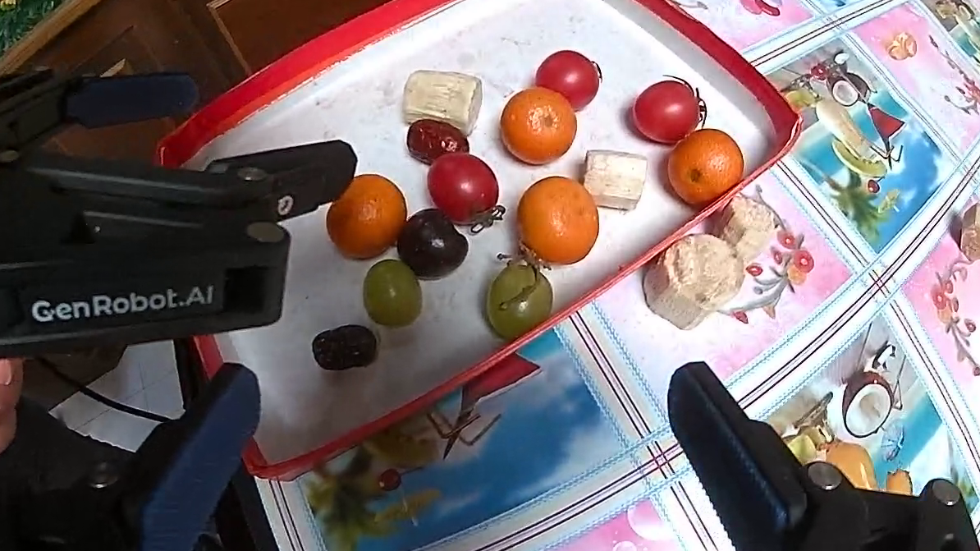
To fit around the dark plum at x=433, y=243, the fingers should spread 1 in.
